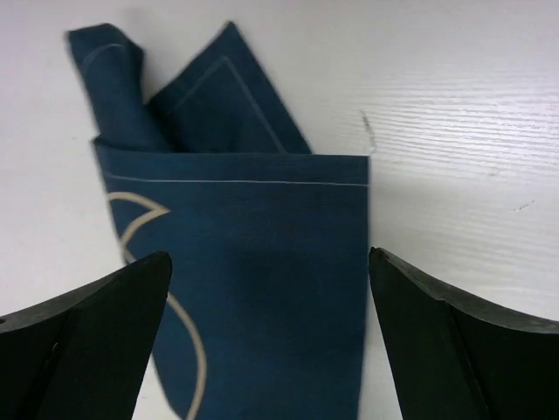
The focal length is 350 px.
**Question:** Give me the depth of the surface at (434, 106).
**Answer:** 20.2 cm

**Question:** how far away is the surface at (37, 122) from the camera in this shot
**Answer:** 31.4 cm

**Question:** Give the 3D distance separating the surface at (318, 360) and the surface at (37, 122).
**Answer:** 31.9 cm

**Question:** how far apart the surface at (17, 149) and the surface at (204, 82)
**Answer:** 21.5 cm

